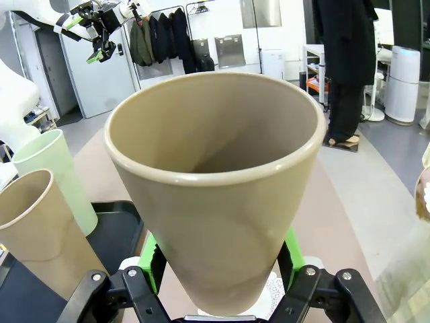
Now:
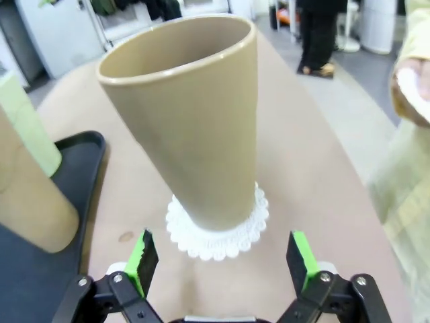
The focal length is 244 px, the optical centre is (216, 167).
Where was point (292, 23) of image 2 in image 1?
[321, 92]
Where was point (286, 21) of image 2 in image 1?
[315, 90]
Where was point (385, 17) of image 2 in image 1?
[409, 87]
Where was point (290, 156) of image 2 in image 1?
[314, 255]
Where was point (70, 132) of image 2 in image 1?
[107, 196]
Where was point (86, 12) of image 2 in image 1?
[124, 58]
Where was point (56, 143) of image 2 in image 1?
[92, 204]
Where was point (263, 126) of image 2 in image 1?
[292, 224]
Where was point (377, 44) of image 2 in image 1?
[401, 114]
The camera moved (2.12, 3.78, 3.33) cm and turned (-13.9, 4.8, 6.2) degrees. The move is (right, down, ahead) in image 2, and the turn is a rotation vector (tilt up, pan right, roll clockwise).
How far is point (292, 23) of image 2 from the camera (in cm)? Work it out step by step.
Same point in image 1: (321, 92)
Lens distortion: too large to triangulate
Depth by eye: about 221.6 cm
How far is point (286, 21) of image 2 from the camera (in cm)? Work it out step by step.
Same point in image 1: (315, 90)
Lens distortion: too large to triangulate
Depth by eye: about 240.8 cm
